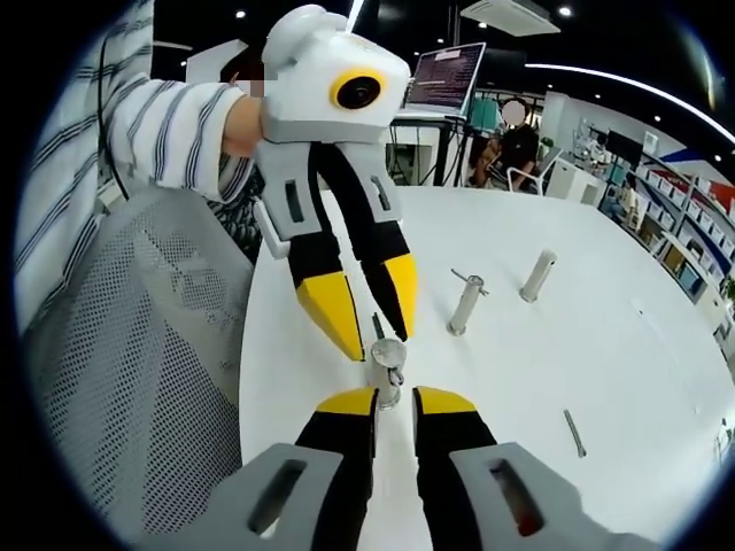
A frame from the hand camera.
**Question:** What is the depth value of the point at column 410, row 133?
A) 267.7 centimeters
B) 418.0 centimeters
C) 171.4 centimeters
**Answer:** C

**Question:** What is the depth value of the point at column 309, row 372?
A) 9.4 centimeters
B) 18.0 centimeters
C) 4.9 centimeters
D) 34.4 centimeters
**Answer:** B

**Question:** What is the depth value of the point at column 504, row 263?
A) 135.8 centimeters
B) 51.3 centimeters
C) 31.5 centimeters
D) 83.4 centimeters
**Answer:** C

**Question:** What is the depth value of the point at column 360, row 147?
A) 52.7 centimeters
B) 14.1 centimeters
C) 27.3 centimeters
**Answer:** B

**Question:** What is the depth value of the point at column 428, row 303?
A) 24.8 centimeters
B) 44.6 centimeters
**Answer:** A

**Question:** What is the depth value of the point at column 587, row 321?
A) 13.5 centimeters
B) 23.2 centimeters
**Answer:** B

